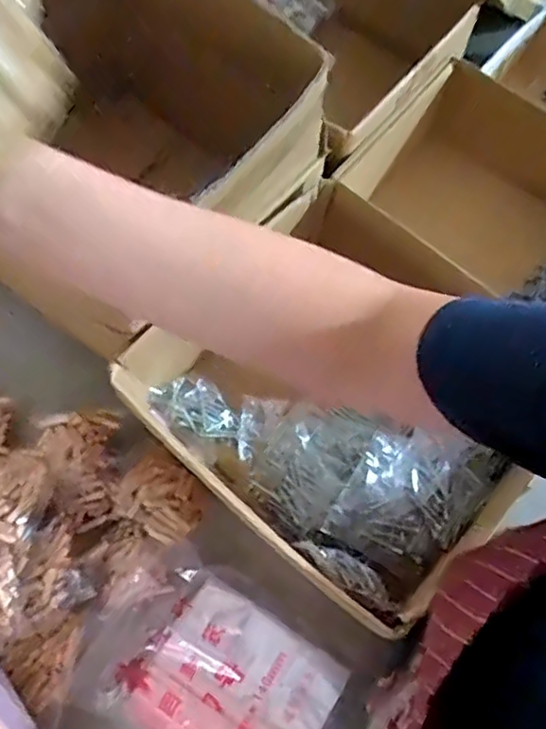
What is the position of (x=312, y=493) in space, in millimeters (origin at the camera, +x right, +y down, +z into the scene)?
(34, 111, 563)

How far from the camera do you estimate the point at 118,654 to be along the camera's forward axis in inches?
20.47

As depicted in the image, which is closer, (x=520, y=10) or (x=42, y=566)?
(x=42, y=566)

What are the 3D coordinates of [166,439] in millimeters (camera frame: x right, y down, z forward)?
(-80, 56, 492)

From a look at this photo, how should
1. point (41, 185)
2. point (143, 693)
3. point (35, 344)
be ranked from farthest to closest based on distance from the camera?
point (35, 344) > point (143, 693) > point (41, 185)

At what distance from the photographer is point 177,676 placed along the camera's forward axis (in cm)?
52.7

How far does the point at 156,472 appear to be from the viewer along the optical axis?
0.568 m

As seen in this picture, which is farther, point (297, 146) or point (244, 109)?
point (244, 109)

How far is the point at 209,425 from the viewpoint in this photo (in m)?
0.605

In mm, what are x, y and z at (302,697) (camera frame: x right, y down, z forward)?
(24, 269, 528)

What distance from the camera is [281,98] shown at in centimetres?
60.0

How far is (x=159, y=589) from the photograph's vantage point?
1.821 feet

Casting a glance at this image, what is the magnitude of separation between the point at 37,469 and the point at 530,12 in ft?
2.495

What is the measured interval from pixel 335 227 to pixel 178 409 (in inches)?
8.82

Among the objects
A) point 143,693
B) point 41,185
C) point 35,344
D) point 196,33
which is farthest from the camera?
point 35,344

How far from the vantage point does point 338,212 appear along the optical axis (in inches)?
23.62

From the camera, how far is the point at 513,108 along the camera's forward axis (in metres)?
0.669

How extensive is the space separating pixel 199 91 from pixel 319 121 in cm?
17.9

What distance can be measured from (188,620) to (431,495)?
0.733ft

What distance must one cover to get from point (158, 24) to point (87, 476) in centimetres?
42.3

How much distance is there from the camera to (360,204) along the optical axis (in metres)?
0.582

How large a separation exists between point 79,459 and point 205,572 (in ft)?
0.468

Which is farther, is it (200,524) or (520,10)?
(520,10)
